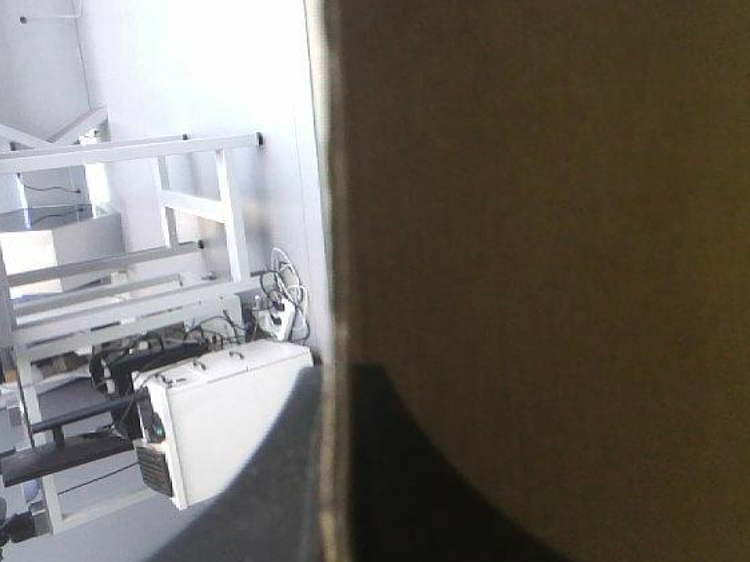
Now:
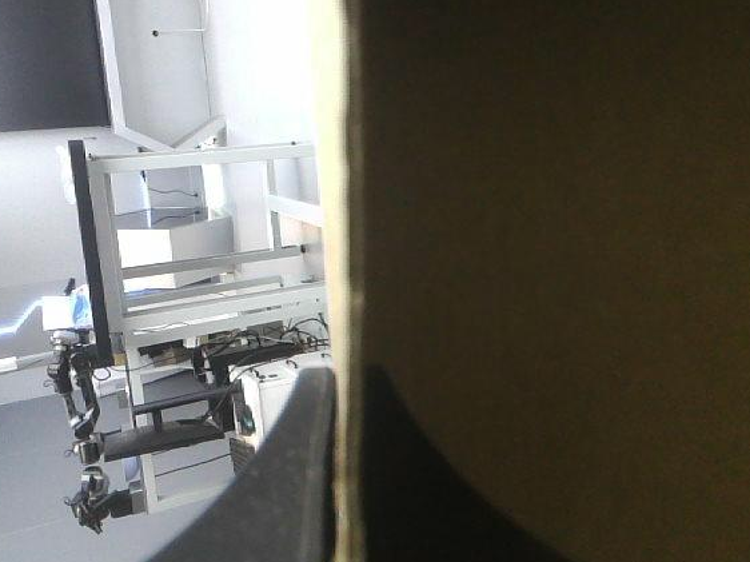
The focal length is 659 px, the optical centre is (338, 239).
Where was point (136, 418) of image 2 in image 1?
[34, 437]
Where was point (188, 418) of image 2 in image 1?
[92, 431]
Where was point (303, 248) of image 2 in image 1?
[201, 244]
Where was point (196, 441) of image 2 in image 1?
[104, 454]
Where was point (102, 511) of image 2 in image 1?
[1, 538]
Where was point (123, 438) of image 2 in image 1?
[22, 459]
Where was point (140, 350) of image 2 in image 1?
[32, 363]
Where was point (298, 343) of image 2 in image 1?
[203, 343]
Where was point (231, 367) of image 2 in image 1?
[135, 374]
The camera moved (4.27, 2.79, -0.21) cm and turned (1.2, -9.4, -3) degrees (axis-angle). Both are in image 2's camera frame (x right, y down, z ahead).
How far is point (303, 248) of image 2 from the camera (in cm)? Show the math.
In image 1: (201, 244)
Lens distortion: small
With the camera's turn undone = (201, 244) rotated by (-1.2, 9.4, 3) degrees = (311, 253)
Parallax in x = 311 - 303 = 8 px, too small to triangulate
Estimated depth ≈ 323.6 cm
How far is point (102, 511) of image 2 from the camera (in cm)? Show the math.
In image 1: (1, 538)
Lens distortion: small
With the camera's turn undone = (1, 538) rotated by (-1.2, 9.4, 3) degrees = (111, 520)
Parallax in x = 111 - 102 = 9 px, too small to triangulate
Estimated depth ≈ 239.7 cm
